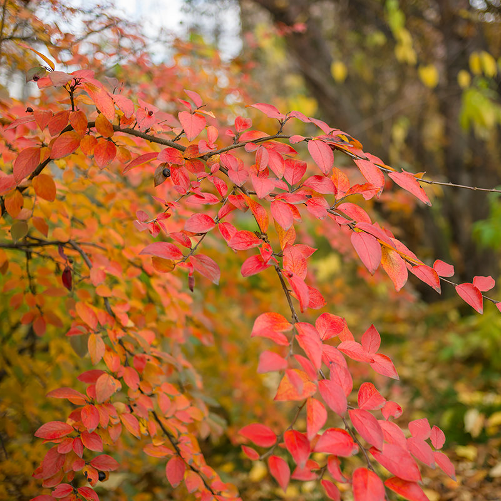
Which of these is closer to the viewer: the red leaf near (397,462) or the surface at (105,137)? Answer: red leaf near (397,462)
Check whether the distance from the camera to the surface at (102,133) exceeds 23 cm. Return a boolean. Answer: True
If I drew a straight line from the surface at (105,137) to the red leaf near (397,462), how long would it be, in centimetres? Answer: 39.3
